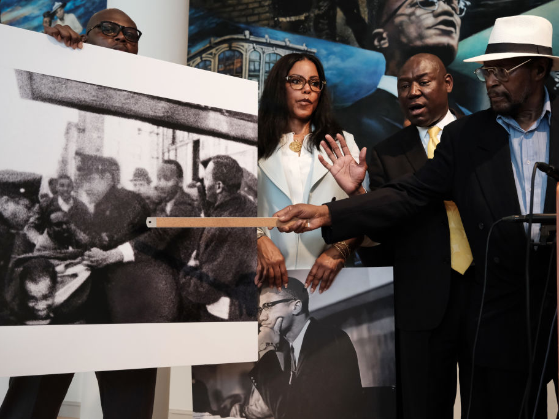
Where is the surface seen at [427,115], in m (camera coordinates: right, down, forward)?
(0.63, -0.40, 2.48)

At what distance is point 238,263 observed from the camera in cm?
202

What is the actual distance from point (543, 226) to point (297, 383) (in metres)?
1.00

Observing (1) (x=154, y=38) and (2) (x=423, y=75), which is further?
(1) (x=154, y=38)

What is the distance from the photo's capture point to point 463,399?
7.24ft

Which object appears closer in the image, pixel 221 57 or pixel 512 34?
pixel 512 34

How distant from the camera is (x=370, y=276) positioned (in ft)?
7.20

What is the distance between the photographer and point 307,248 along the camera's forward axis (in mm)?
2326

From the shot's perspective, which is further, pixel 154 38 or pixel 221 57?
pixel 221 57

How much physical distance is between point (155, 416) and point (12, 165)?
174 centimetres

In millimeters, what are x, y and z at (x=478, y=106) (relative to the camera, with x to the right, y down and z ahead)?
(1230, -636, 3576)

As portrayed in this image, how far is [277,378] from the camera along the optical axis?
6.88 ft

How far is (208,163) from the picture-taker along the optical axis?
2000 millimetres

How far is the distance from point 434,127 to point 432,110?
8 centimetres

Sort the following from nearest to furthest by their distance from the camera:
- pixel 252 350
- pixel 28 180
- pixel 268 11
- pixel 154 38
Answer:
1. pixel 28 180
2. pixel 252 350
3. pixel 154 38
4. pixel 268 11

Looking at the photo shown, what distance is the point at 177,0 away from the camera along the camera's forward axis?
340 centimetres

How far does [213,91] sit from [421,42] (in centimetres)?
204

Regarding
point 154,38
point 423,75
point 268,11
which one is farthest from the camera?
point 268,11

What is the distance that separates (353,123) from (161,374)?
194cm

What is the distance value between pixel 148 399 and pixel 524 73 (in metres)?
1.72

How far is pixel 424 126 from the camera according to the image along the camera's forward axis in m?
2.50

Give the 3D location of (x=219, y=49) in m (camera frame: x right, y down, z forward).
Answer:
(-0.41, -1.10, 3.98)

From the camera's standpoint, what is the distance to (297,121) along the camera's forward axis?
246 centimetres
